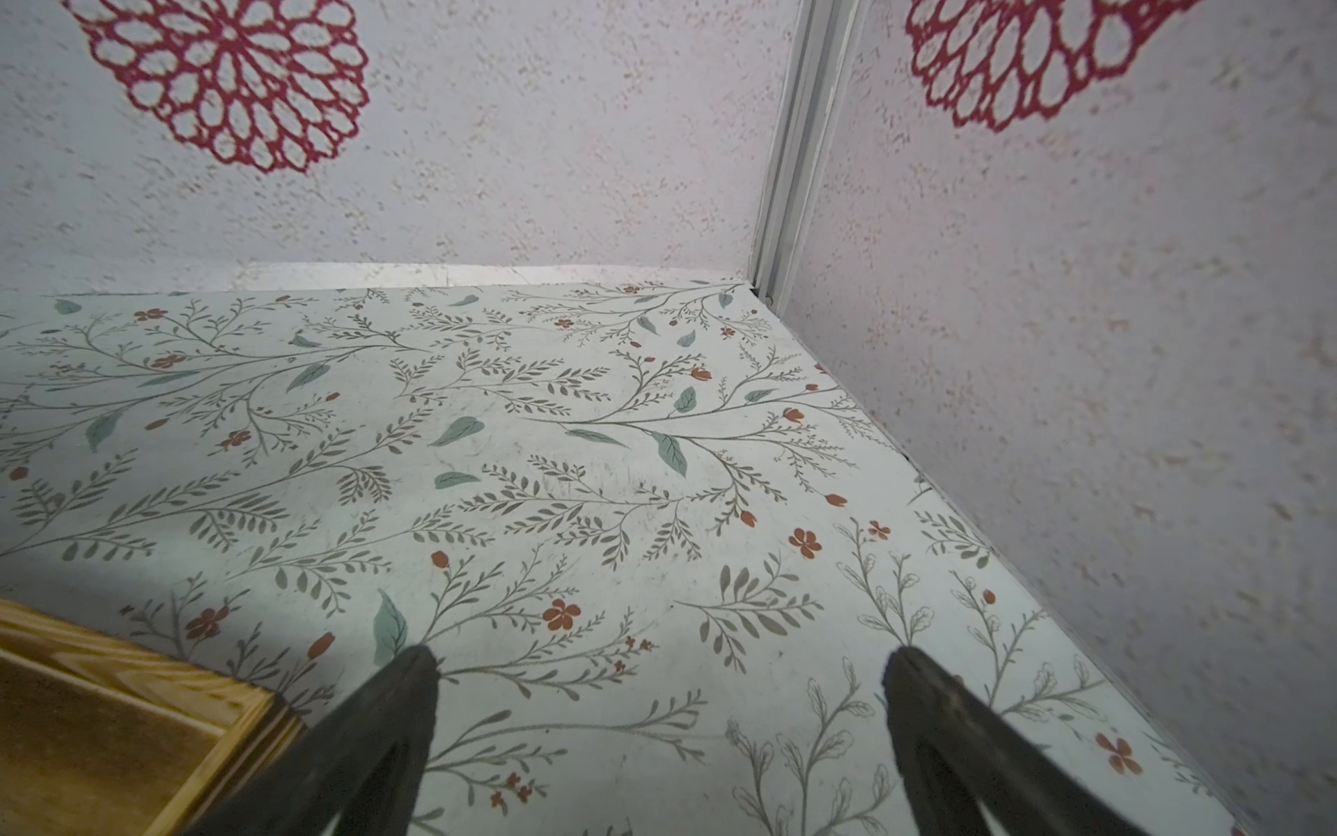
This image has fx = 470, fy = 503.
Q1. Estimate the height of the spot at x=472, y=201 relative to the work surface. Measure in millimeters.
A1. Roughly 57 mm.

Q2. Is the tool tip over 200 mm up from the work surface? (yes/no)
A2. No.

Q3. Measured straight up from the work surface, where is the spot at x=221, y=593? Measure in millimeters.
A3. Roughly 0 mm.

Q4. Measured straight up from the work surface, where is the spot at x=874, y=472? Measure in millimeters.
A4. Roughly 0 mm.

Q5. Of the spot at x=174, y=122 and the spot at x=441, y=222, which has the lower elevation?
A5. The spot at x=441, y=222.

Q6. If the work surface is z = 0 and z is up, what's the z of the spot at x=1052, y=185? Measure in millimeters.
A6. Roughly 147 mm.

